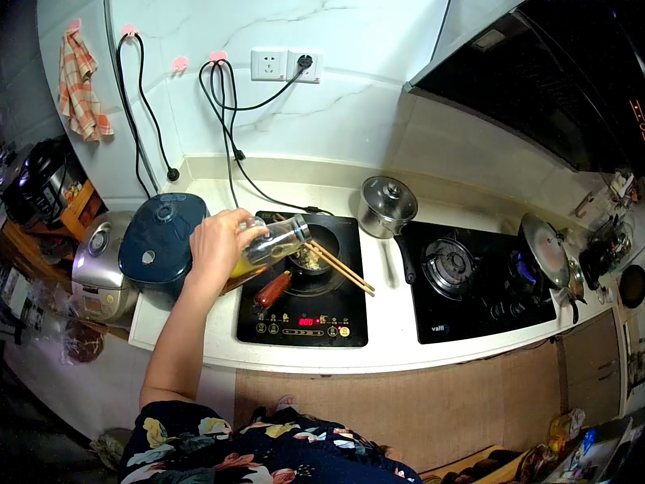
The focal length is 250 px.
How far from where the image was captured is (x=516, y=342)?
57.7 centimetres

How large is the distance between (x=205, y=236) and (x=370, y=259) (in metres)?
0.454

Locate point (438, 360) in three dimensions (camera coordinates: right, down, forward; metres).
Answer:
(0.306, 0.305, 0.541)

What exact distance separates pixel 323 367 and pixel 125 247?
0.493 m

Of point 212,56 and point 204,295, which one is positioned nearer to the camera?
point 204,295

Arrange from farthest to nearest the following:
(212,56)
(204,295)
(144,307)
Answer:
(144,307), (212,56), (204,295)

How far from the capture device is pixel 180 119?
0.565 meters

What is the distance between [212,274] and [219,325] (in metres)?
0.273

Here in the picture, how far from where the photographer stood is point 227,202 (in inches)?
27.35

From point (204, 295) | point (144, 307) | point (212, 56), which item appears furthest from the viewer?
point (144, 307)

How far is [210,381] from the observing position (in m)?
0.998

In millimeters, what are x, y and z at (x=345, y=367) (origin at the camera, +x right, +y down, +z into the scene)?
(54, 276, 495)

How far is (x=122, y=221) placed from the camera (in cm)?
53.6

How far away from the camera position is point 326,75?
516mm

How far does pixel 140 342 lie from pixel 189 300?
34.0 cm

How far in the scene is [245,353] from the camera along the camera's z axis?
483 millimetres

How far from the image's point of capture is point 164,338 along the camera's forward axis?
0.280 metres

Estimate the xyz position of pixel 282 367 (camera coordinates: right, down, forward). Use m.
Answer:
(-0.085, 0.270, 0.481)

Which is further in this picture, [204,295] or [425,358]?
[425,358]

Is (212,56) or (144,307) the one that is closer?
(212,56)

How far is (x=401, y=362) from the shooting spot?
52.4 centimetres

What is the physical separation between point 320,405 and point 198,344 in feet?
3.351

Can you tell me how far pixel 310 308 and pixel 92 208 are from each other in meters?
0.746
